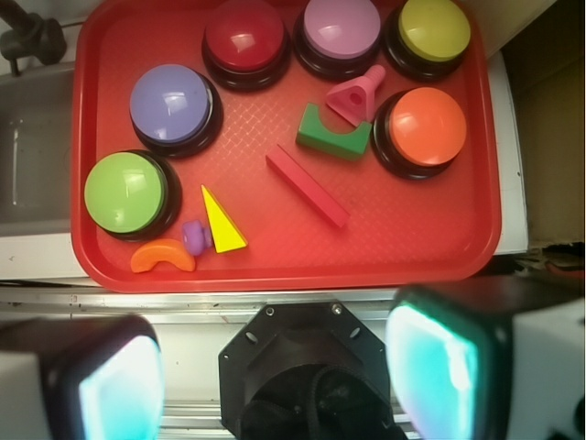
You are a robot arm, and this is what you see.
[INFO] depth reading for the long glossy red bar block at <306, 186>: 26.0 centimeters.
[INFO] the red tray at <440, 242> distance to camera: 28.6 centimeters.
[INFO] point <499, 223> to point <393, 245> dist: 10.2 centimeters.
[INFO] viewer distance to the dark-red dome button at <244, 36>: 25.8 centimeters.
